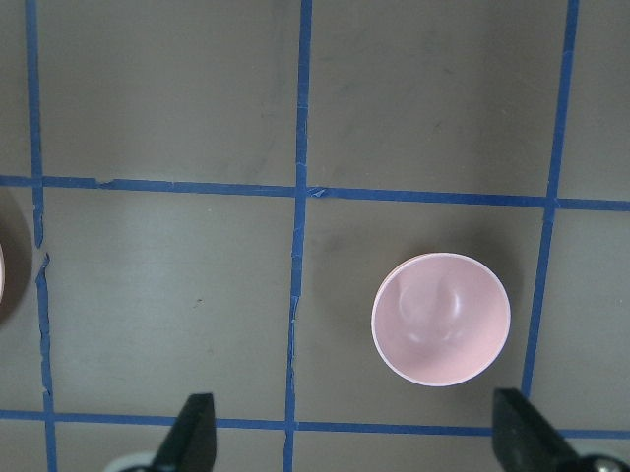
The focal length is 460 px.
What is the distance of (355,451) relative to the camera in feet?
1.54

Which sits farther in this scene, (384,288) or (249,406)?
(249,406)

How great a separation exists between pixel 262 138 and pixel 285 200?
0.06 m

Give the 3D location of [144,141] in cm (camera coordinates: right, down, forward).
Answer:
(-15.5, -8.7, 41.2)

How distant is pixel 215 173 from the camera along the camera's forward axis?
0.42m

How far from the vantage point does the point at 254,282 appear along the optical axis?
436 mm

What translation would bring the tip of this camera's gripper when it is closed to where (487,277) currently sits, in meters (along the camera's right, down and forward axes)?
(0.134, -0.023, 0.230)

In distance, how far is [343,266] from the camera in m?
0.43

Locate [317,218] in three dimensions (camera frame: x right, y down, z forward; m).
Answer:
(0.001, -0.018, 0.427)

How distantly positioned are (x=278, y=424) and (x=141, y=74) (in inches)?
14.09

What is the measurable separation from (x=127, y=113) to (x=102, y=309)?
186 millimetres

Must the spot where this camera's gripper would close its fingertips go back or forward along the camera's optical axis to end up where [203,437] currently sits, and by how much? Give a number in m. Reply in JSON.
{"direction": "back", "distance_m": 0.029}

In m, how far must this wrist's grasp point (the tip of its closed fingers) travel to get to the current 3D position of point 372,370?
0.31

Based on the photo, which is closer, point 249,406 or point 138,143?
point 138,143

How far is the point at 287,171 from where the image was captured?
1.374 feet

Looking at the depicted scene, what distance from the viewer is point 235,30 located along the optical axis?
15.65 inches

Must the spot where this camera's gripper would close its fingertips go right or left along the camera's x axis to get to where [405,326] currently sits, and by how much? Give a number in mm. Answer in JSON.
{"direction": "right", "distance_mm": 73}

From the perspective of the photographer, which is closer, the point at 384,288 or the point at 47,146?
the point at 384,288

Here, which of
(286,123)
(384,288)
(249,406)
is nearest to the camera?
(384,288)

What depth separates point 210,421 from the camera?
0.14 metres

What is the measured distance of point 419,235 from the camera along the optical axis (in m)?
0.43

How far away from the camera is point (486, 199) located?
0.43 metres

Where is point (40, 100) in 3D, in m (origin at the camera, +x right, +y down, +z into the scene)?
(-0.245, -0.122, 0.405)

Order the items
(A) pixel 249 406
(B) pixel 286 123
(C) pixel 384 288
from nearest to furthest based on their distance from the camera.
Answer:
(C) pixel 384 288
(B) pixel 286 123
(A) pixel 249 406

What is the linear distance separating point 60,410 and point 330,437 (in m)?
0.27

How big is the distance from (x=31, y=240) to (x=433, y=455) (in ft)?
1.47

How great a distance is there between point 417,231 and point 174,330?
0.828ft
